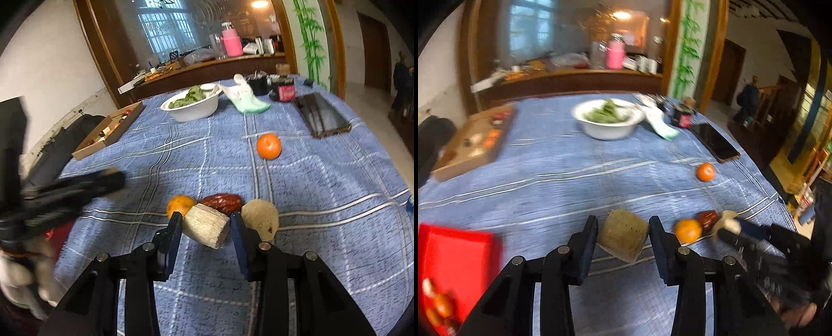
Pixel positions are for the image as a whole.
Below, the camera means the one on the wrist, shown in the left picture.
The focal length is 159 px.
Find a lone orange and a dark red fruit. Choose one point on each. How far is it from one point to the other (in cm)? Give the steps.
Lone orange: at (268, 146), depth ≈ 18.8 cm
Dark red fruit: at (224, 203), depth ≈ 15.2 cm
Offset in the image plane ≈ 8.8 cm
Depth offset = 18.8 - 15.2 = 3.6 cm
Total distance = sqrt(offset in the image plane^2 + depth offset^2) = sqrt(8.8^2 + 3.6^2) = 9.5 cm
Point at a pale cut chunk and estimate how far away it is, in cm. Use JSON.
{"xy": [206, 226], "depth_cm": 10.8}
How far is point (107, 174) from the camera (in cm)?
13.9
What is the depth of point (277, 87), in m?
0.297
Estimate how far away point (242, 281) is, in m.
0.110
